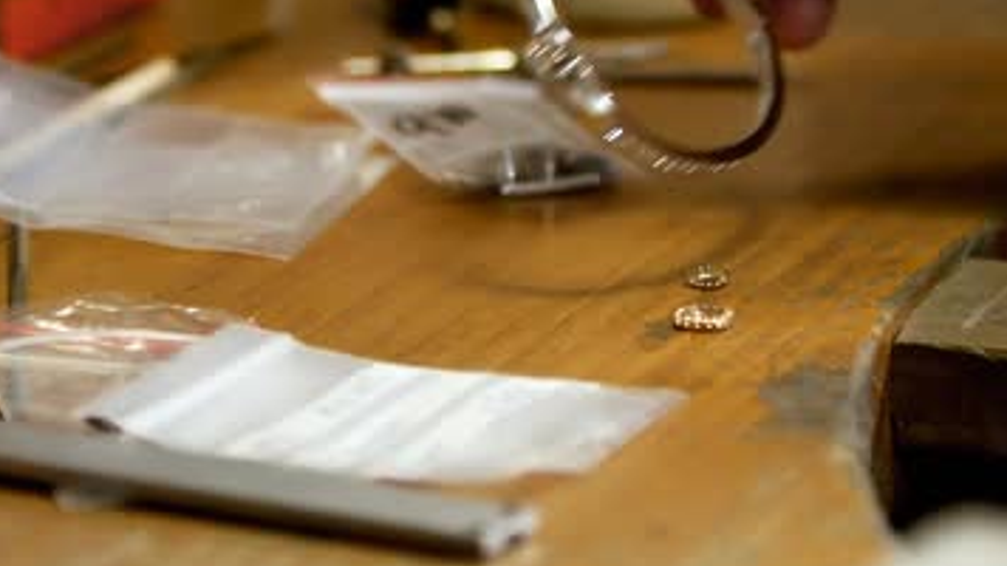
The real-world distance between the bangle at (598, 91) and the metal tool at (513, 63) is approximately 0.122 m.
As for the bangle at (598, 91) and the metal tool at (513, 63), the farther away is the metal tool.
